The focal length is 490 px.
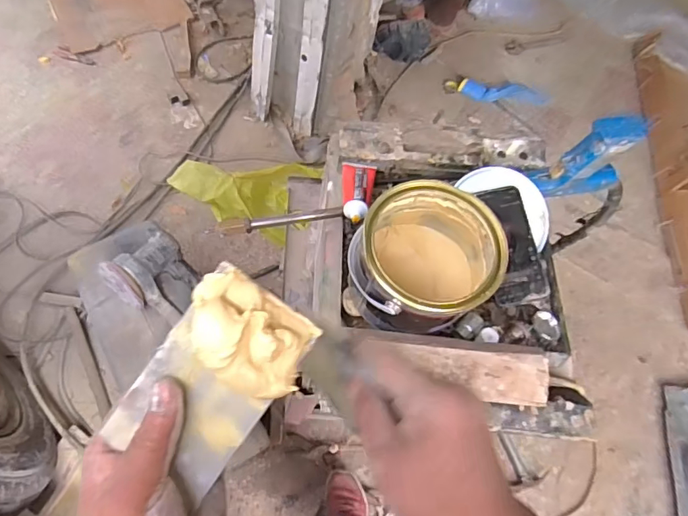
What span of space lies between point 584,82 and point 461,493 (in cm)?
228.8

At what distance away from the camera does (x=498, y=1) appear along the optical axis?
2312 mm

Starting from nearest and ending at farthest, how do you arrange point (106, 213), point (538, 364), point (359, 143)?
point (538, 364) → point (359, 143) → point (106, 213)

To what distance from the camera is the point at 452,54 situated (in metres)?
2.26

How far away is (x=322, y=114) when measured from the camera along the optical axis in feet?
5.84

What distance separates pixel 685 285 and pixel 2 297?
7.260 ft

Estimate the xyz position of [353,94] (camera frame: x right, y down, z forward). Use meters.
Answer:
(0.027, -0.628, 1.876)

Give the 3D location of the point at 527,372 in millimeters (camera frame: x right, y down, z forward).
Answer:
(214, 136, 633)

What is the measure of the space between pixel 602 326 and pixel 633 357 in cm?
12.3

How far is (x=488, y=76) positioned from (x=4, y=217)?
2008 millimetres

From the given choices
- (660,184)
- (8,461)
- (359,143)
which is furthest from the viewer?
(660,184)

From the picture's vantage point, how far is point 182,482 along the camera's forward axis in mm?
292

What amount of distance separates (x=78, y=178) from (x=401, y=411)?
5.675 feet

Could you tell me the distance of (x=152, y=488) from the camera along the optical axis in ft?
0.87

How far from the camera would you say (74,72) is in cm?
190.3

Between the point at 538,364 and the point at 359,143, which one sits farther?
the point at 359,143

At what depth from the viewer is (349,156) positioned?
78.4 centimetres

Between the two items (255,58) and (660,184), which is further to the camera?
(660,184)

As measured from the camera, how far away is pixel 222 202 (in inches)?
65.43

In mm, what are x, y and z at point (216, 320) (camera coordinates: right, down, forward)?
(-72, 35, 269)

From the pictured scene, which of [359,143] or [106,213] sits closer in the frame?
[359,143]

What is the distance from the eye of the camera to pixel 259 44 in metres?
1.63

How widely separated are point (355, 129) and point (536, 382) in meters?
0.44
